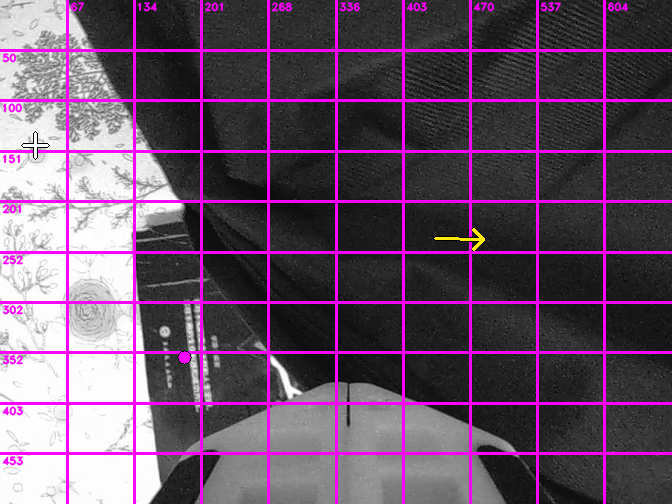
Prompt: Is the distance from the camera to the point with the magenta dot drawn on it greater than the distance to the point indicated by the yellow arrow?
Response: Yes.

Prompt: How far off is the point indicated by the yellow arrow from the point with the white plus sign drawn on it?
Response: Approx. 27.6 centimeters.

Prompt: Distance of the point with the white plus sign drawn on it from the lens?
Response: Approx. 25.7 centimeters.

